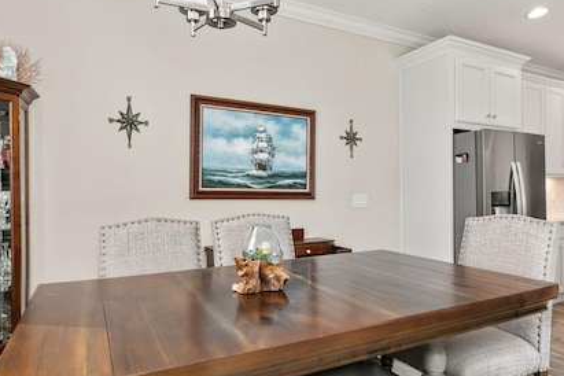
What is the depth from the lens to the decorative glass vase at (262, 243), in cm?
154.5
